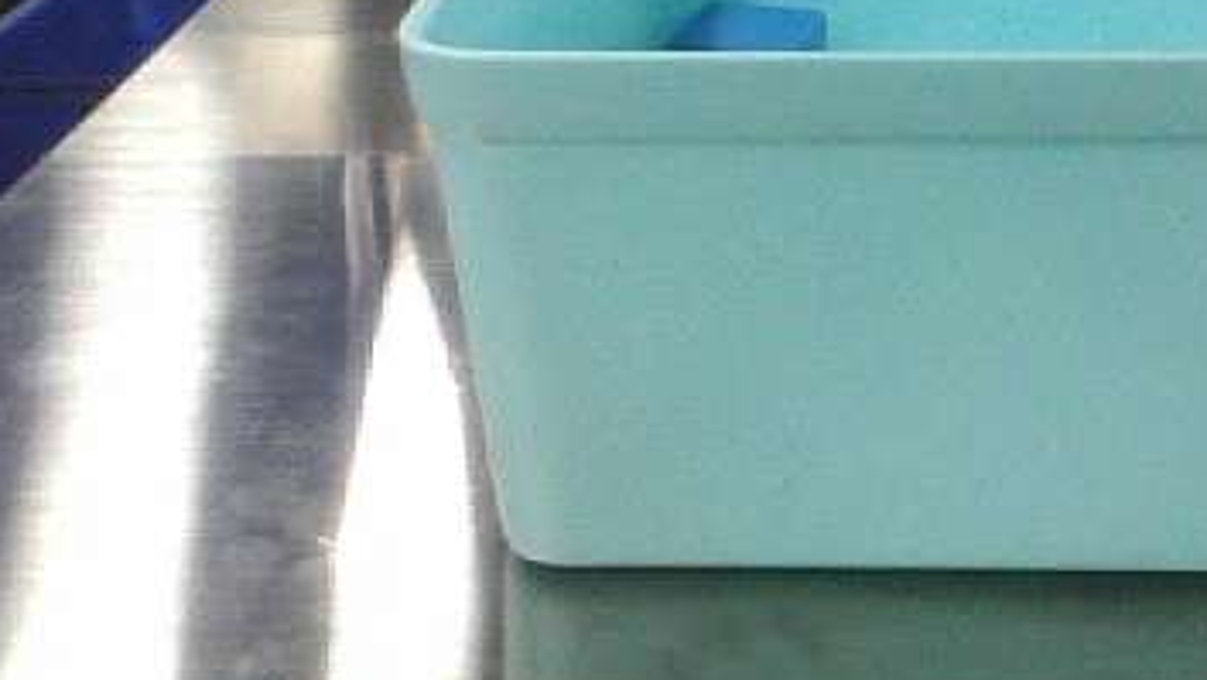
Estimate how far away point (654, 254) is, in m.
0.266
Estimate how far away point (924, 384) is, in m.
0.276
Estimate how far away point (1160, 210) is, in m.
0.261
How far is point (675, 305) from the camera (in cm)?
27.1
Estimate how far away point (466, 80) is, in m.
0.250
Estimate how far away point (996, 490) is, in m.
0.284
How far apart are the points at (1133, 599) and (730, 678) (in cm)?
7.3
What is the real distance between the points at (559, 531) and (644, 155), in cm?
7.4
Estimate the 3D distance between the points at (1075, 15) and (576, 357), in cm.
25.2
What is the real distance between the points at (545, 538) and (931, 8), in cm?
24.0
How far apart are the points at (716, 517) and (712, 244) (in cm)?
5.3
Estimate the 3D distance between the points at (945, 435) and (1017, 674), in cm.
5.1
